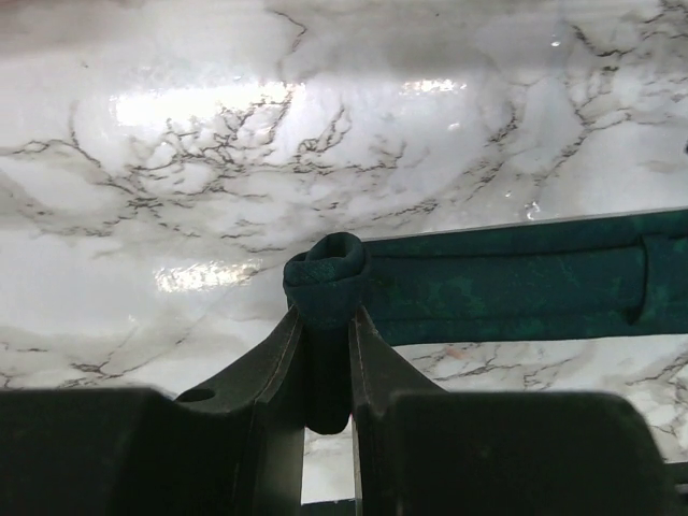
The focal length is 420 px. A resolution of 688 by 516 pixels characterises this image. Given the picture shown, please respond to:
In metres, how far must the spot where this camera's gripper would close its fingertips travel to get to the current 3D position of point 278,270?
0.063

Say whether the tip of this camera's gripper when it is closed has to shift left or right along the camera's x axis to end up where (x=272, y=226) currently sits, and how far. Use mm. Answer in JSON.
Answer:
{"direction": "left", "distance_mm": 29}

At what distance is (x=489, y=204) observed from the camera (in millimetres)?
203

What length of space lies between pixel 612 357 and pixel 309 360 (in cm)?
19.6

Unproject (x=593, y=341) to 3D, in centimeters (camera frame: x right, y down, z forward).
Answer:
(13.6, 4.3, 22.9)

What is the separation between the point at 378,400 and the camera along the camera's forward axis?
0.231ft

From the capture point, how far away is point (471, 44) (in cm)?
18.2

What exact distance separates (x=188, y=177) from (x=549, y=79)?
0.169 meters

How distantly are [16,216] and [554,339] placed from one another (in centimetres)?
26.5

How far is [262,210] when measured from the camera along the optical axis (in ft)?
0.642

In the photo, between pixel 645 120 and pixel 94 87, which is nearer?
pixel 94 87

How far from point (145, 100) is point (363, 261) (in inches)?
4.80

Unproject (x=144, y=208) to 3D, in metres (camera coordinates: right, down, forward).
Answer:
(-0.092, -0.025, 0.191)

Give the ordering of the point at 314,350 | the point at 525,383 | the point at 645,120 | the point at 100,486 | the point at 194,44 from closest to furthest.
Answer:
the point at 100,486 < the point at 314,350 < the point at 194,44 < the point at 645,120 < the point at 525,383

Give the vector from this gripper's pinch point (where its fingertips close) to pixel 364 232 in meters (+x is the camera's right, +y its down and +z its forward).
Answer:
(0.015, -0.033, 0.053)

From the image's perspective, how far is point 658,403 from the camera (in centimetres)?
24.5

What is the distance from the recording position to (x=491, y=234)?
201mm

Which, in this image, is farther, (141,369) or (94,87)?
(141,369)

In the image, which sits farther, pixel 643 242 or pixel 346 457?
pixel 346 457

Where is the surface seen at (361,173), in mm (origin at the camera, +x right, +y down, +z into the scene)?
(7, -41, 194)

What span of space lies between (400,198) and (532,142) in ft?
0.220

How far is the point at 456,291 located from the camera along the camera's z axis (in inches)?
7.78

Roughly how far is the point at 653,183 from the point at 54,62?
0.278 m

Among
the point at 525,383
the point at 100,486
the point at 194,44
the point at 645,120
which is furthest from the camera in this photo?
the point at 525,383

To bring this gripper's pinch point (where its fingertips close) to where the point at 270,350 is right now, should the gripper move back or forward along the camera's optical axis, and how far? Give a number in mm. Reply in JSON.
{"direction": "back", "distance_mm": 48}

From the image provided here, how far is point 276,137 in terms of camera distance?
7.36 inches

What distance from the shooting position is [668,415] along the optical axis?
0.813 ft
